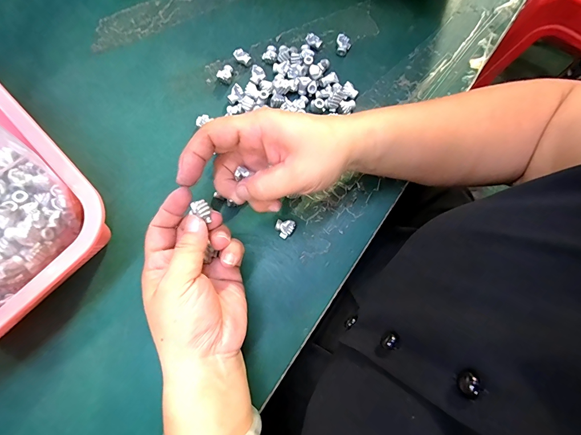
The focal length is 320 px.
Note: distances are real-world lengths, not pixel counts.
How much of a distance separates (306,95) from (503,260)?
0.761ft

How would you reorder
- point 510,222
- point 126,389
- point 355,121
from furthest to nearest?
point 126,389
point 355,121
point 510,222

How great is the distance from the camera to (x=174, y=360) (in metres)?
0.204

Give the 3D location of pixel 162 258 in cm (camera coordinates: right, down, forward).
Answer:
(-9.3, 3.0, 23.6)

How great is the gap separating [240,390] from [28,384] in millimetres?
198

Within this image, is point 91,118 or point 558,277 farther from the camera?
point 91,118

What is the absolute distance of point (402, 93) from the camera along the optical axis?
33.6cm

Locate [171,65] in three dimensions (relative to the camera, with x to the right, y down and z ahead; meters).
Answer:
(-0.126, -0.162, 0.343)

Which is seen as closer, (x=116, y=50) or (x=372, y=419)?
(x=372, y=419)

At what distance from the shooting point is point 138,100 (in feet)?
1.098

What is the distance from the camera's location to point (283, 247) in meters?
0.301

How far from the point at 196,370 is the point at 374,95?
0.979 feet

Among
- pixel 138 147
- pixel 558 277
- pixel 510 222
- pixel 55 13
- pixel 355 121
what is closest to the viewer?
pixel 558 277

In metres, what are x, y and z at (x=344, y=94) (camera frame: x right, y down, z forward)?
(0.054, -0.125, 0.327)

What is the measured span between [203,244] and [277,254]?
0.090 meters

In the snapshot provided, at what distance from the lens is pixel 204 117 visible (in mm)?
323

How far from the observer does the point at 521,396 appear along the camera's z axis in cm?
13.2

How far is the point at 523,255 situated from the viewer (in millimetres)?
173

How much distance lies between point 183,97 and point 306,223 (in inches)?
7.20

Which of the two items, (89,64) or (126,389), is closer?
(126,389)

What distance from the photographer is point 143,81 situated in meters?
0.340

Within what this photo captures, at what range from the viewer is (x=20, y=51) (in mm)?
345

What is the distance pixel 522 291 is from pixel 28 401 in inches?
14.73
